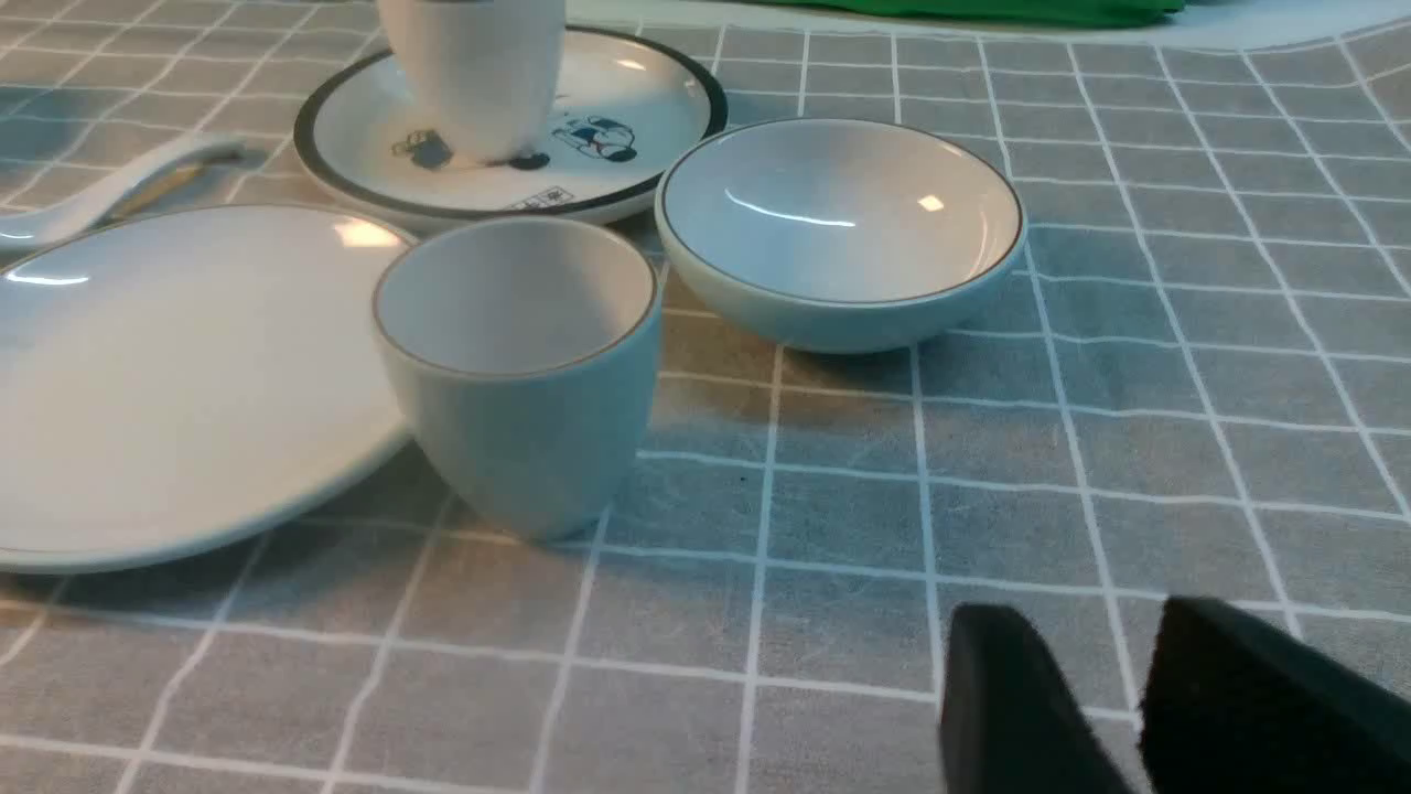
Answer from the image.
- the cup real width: 66 mm
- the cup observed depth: 229 mm
